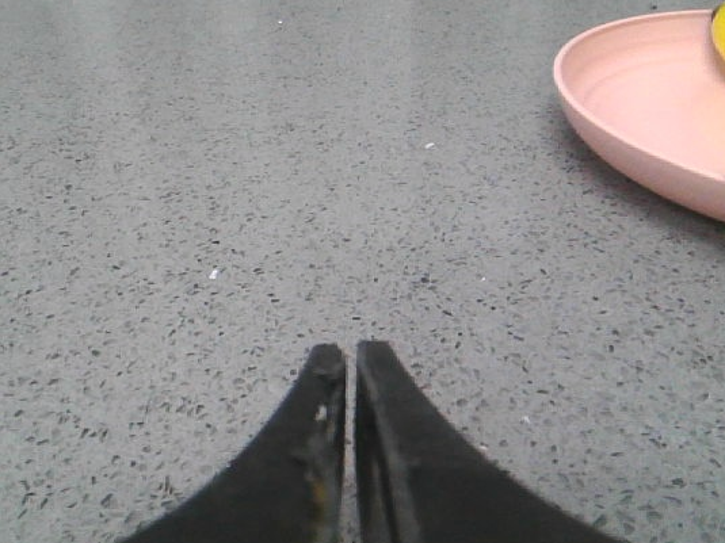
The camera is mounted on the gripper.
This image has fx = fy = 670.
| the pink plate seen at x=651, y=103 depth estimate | 315 millimeters. |
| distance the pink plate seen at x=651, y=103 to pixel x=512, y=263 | 145 millimeters. |
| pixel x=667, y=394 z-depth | 180 millimeters. |
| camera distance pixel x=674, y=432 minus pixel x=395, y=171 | -106 millimeters. |
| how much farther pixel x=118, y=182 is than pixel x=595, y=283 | 54 millimeters. |
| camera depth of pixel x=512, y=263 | 226 millimeters. |
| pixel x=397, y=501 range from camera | 67 millimeters. |
